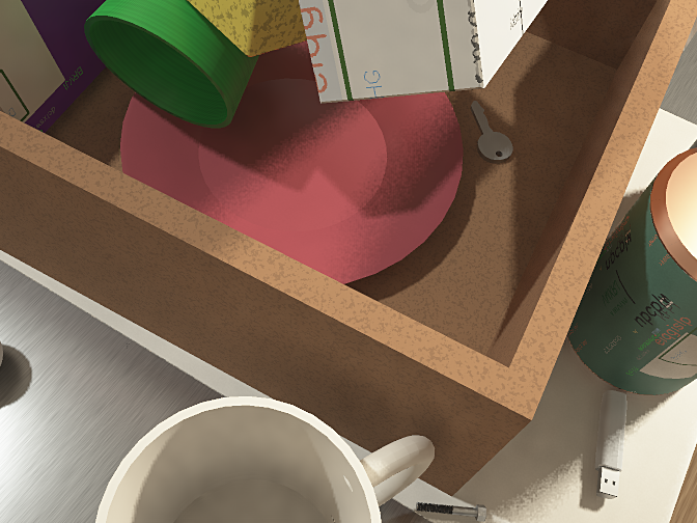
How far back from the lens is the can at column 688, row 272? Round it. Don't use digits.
twenty-nine centimetres
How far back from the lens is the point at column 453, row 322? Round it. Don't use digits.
thirty-eight centimetres
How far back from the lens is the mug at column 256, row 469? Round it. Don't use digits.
thirty-two centimetres
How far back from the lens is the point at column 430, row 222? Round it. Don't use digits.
thirty-nine centimetres
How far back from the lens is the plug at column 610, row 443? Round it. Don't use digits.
thirty-five centimetres
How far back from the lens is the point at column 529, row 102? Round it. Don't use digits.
forty-six centimetres
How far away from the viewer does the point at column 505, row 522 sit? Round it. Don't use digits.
thirty-four centimetres
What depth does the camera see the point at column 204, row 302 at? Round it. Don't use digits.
thirty centimetres
